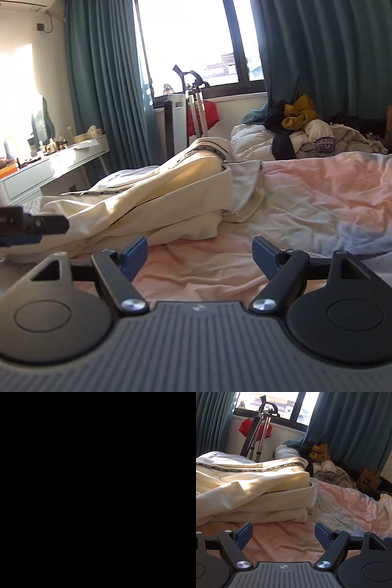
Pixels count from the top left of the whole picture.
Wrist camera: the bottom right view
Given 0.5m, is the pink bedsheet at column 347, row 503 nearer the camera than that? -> No.
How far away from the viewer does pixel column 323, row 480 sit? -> Roughly 1.29m from the viewpoint.
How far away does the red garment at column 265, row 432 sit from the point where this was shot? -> 1.30m, roughly.
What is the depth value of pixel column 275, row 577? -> Estimated at 0.05m.
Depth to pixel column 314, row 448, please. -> It's 1.39m away.
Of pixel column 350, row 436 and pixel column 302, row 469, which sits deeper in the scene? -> Probably pixel column 350, row 436.
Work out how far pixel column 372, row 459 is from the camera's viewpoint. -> About 1.81m from the camera.
